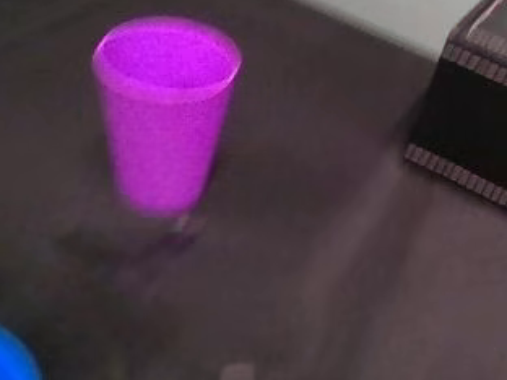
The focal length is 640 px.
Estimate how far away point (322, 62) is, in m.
0.479
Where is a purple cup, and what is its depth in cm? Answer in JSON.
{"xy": [166, 69], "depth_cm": 32.9}
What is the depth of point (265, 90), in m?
0.438
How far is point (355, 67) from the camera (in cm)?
48.6
